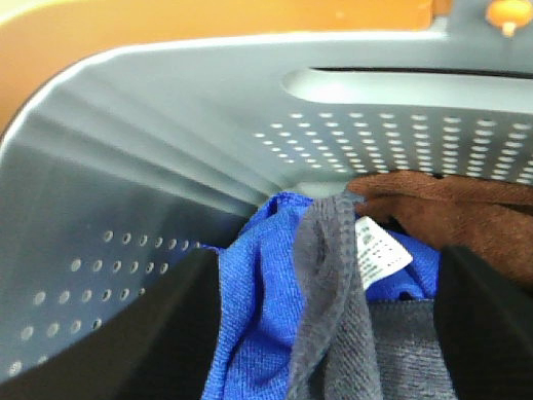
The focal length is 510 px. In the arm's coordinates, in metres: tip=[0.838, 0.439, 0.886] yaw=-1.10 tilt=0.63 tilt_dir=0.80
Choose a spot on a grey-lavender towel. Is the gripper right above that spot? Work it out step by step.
Grey-lavender towel: at (338, 359)
Going straight down, the gripper lands at: (343, 280)
Offset right in the picture ≈ -0.002 m
Offset up in the picture ≈ -0.021 m
Picture right, in the arm's axes = (cos(yaw), sin(yaw)) = (cos(-1.10), sin(-1.10)) = (0.454, -0.891)
Picture up, in the arm's axes = (-sin(yaw), cos(yaw)) = (0.891, 0.454)
Move = offset right × picture right + offset up × picture up = -0.002 × (0.454, -0.891) + (-0.021) × (0.891, 0.454) = (-0.020, -0.008) m
Target = tip + move = (0.838, 0.439) + (-0.020, -0.008) = (0.818, 0.431) m
Distance to move = √((-0.020)² + (-0.008)²) = 0.022 m
Lined up (within 0.02 m)? 0.022 ≥ 0.02, so no
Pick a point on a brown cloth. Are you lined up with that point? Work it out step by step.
Brown cloth: at (512, 235)
Going straight down, the gripper lands at: (343, 280)
Offset right in the picture ≈ 0.057 m
Offset up in the picture ≈ 0.017 m
Picture right, in the arm's axes = (cos(yaw), sin(yaw)) = (cos(-1.10), sin(-1.10)) = (0.454, -0.891)
Picture up, in the arm's axes = (-sin(yaw), cos(yaw)) = (0.891, 0.454)
Move = offset right × picture right + offset up × picture up = 0.057 × (0.454, -0.891) + 0.017 × (0.891, 0.454) = (0.041, -0.043) m
Target = tip + move = (0.838, 0.439) + (0.041, -0.043) = (0.879, 0.396) m
Distance to move = √(0.041² + (-0.043)²) = 0.059 m
Lined up (within 0.02 m)? 0.059 ≥ 0.02, so no
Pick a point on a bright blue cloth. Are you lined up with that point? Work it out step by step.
Bright blue cloth: at (257, 307)
Going straight down, the gripper lands at: (343, 280)
Offset right in the picture ≈ -0.038 m
Offset up in the picture ≈ -0.011 m
Picture right, in the arm's axes = (cos(yaw), sin(yaw)) = (cos(-1.10), sin(-1.10)) = (0.454, -0.891)
Picture up, in the arm's axes = (-sin(yaw), cos(yaw)) = (0.891, 0.454)
Move = offset right × picture right + offset up × picture up = -0.038 × (0.454, -0.891) + (-0.011) × (0.891, 0.454) = (-0.027, 0.029) m
Target = tip + move = (0.838, 0.439) + (-0.027, 0.029) = (0.811, 0.468) m
Distance to move = √((-0.027)² + 0.029²) = 0.040 m
Lined up (within 0.02 m)? 0.040 ≥ 0.02, so no
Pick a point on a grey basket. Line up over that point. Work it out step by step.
Grey basket: at (154, 132)
Going straight down, the gripper lands at: (343, 280)
Offset right in the picture ≈ -0.062 m
Offset up in the picture ≈ 0.046 m
Picture right, in the arm's axes = (cos(yaw), sin(yaw)) = (cos(-1.10), sin(-1.10)) = (0.454, -0.891)
Picture up, in the arm's axes = (-sin(yaw), cos(yaw)) = (0.891, 0.454)
Move = offset right × picture right + offset up × picture up = -0.062 × (0.454, -0.891) + 0.046 × (0.891, 0.454) = (0.013, 0.076) m
Target = tip + move = (0.838, 0.439) + (0.013, 0.076) = (0.851, 0.515) m
Distance to move = √(0.013² + 0.076²) = 0.077 m
Already lined up (within 0.02 m)? 0.077 ≥ 0.02, so no
